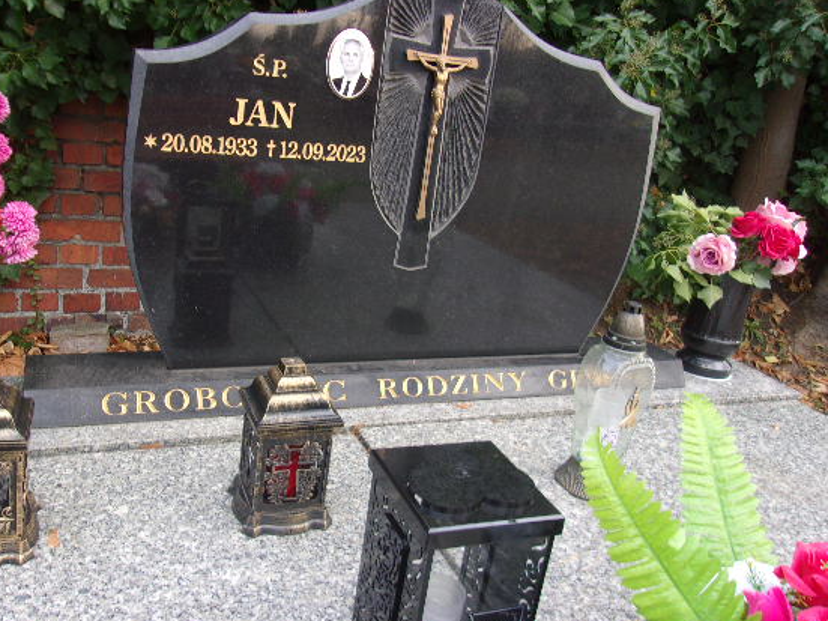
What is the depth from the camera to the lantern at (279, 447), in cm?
112.7
